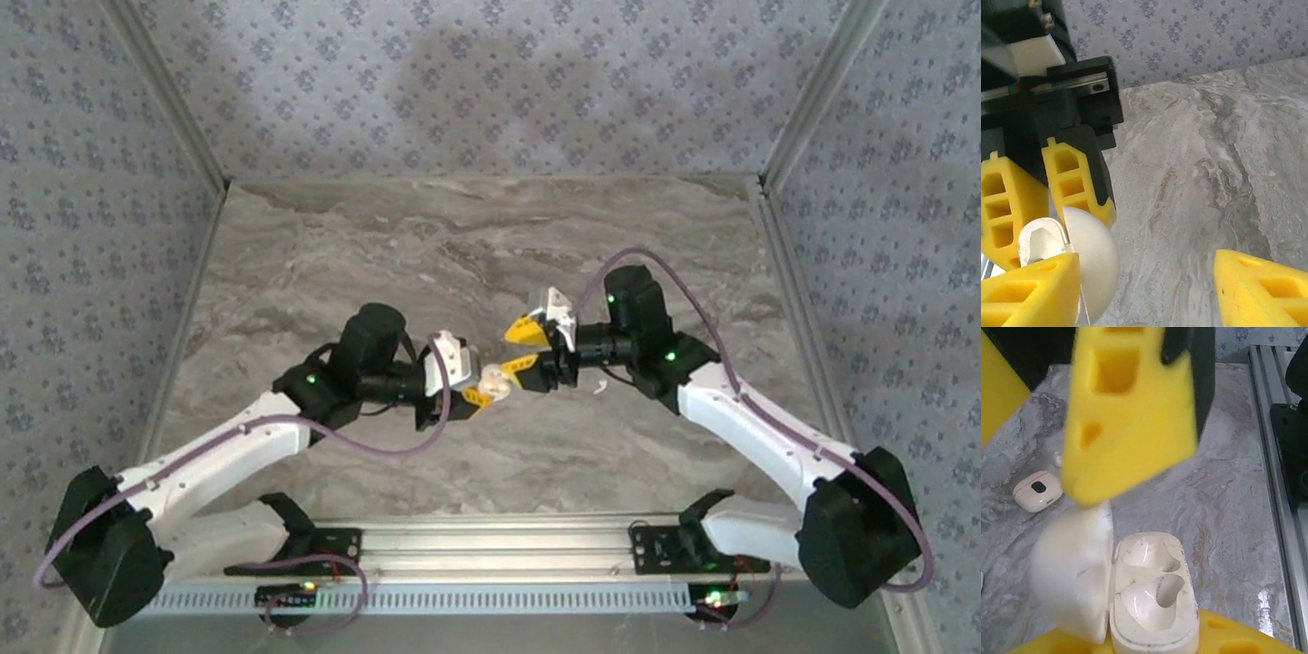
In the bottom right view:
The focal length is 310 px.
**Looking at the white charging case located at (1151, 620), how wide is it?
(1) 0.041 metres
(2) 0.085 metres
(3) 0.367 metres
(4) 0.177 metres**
(1)

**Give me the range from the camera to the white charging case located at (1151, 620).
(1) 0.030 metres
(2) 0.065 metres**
(2)

